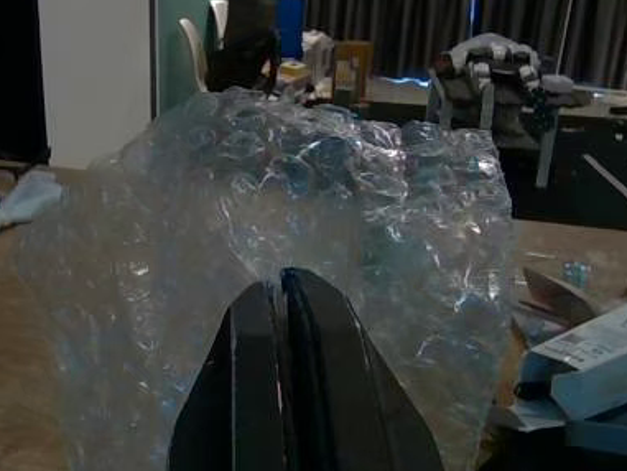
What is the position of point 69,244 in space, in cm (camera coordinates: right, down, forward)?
(-5.2, 0.2, 14.0)

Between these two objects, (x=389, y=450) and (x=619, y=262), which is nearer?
(x=389, y=450)

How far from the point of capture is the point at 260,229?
0.130 m

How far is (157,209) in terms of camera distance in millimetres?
138

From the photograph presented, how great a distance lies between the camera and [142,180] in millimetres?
143

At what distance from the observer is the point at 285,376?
88 millimetres

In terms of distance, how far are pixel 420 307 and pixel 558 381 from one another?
20.1 centimetres

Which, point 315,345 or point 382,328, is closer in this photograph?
point 315,345

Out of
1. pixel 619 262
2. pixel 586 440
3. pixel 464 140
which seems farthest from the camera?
pixel 619 262

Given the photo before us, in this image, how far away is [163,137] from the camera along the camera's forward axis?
14.9 cm

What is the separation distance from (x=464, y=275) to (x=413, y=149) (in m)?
0.034

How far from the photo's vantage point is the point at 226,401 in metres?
0.078

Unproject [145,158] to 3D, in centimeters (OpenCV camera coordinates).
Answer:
(-3.8, -1.7, 14.6)

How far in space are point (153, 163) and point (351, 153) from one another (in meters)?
0.043

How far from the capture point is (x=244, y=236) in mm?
130

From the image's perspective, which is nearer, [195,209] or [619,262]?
[195,209]

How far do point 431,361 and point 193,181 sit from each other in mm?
59

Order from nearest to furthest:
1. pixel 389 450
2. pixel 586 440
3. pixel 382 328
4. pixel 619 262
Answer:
pixel 389 450, pixel 382 328, pixel 586 440, pixel 619 262

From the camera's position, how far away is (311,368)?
0.082 meters

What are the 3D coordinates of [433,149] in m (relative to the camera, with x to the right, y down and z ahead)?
(0.026, -0.019, 0.152)

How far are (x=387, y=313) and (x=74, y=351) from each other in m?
0.061

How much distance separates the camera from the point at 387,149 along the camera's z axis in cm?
14.8

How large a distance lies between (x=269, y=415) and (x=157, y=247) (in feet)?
0.219
